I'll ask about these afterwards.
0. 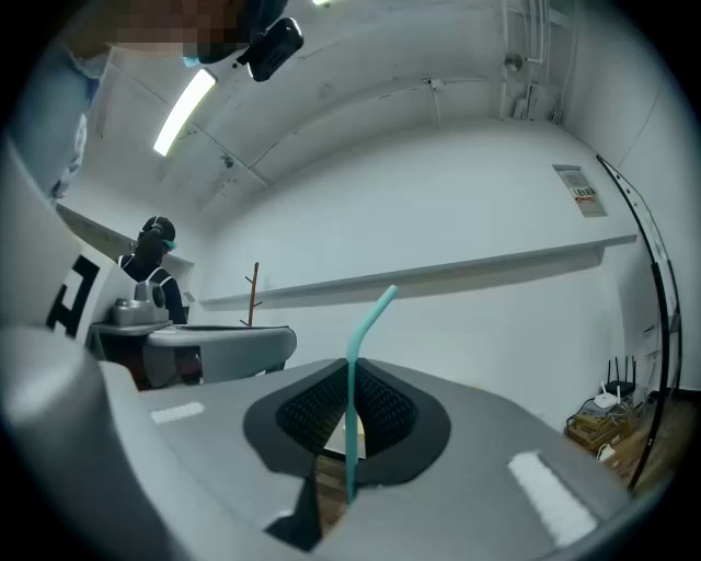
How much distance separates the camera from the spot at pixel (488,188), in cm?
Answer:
87.9
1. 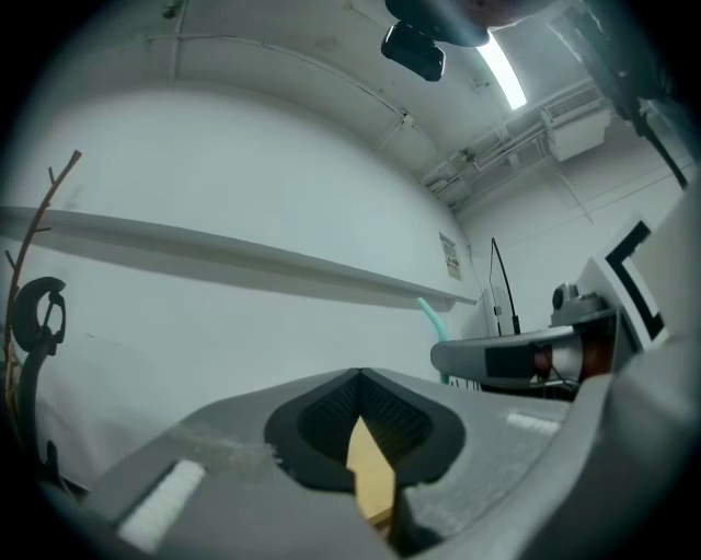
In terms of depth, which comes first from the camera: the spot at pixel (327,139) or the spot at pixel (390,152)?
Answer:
spot at pixel (327,139)
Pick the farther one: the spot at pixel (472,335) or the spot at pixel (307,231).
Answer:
spot at pixel (472,335)
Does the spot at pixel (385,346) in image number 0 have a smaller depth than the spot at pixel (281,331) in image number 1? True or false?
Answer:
False
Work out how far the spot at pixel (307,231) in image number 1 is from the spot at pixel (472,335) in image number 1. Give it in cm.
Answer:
195.8
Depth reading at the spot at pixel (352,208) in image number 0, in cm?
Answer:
132.3
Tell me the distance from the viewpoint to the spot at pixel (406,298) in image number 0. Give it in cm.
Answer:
108.7
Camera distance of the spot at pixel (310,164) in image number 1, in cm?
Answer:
92.2
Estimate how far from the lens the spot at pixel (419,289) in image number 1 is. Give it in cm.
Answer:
123.0
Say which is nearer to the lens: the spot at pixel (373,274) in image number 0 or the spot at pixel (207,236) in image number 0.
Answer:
spot at pixel (373,274) in image number 0
